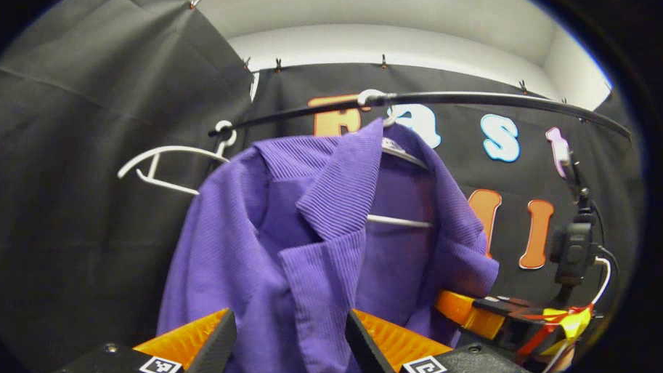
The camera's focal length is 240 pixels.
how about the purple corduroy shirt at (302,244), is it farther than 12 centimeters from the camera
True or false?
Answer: true
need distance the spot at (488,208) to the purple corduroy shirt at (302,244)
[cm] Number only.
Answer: 68.7
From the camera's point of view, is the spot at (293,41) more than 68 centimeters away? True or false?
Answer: true
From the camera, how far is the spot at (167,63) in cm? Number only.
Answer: 46.5
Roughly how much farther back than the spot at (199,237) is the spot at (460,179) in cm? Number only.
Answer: 51.8
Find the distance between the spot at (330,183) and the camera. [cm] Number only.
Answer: 24.1
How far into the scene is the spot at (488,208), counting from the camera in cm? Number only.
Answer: 63.9
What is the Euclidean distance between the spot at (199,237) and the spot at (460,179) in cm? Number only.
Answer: 79.1
